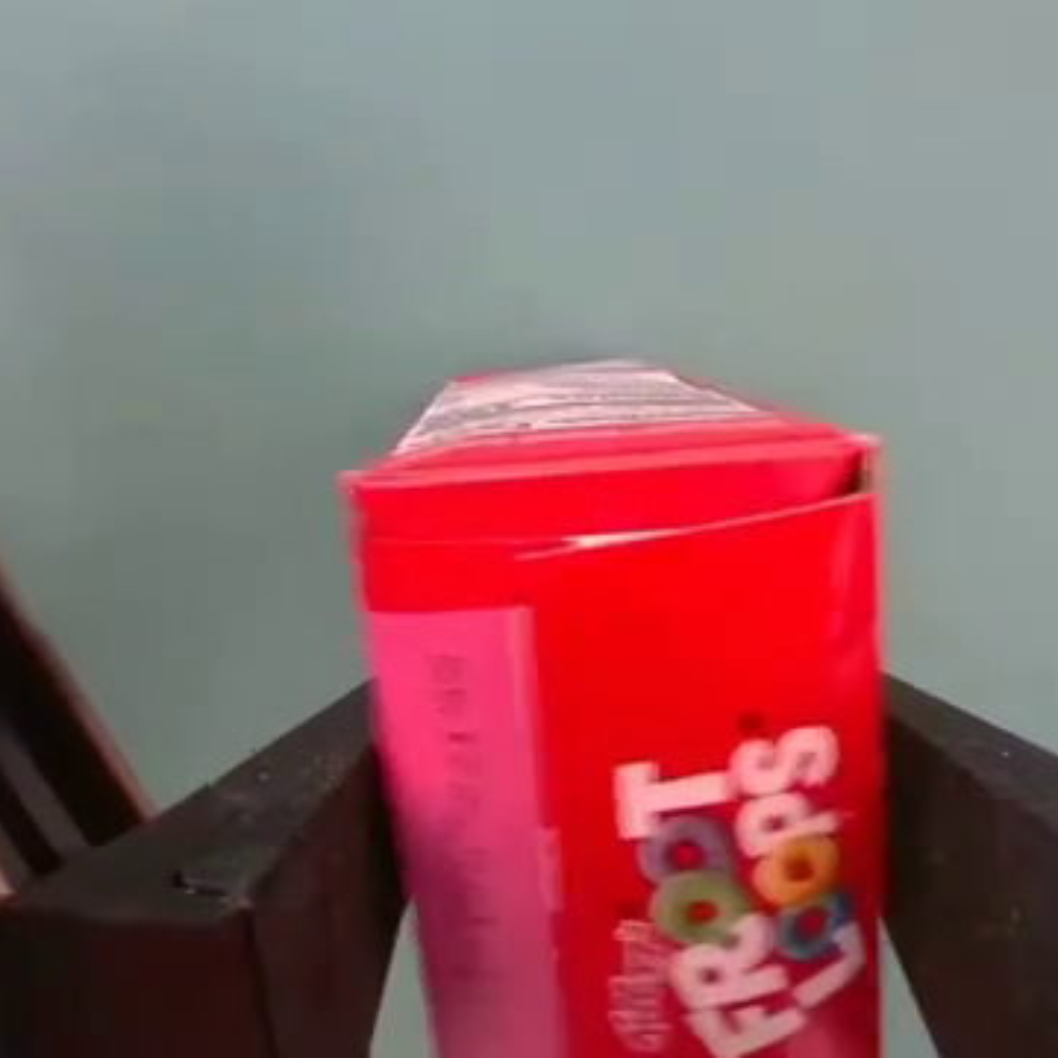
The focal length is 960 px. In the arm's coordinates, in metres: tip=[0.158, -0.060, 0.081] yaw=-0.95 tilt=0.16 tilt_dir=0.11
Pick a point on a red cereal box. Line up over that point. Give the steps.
Red cereal box: at (618, 524)
Where the gripper would land: (634, 703)
Gap right in the picture ≈ -0.007 m
Gap up in the picture ≈ 0.027 m
Picture right, in the arm's axes = (cos(yaw), sin(yaw)) = (cos(-0.95), sin(-0.95)) = (0.582, -0.813)
Picture up, in the arm's axes = (-sin(yaw), cos(yaw)) = (0.813, 0.582)
Move = gap right * picture right + gap up * picture up = -0.007 * (0.582, -0.813) + 0.027 * (0.813, 0.582) = (0.018, 0.021) m
New position = tip + move = (0.158, -0.060) + (0.018, 0.021) = (0.176, -0.039) m
Length of the move = sqrt(0.018^2 + 0.021^2) = 0.028 m
Lined up already (within 0.02 m)? 0.028 >= 0.02, so no
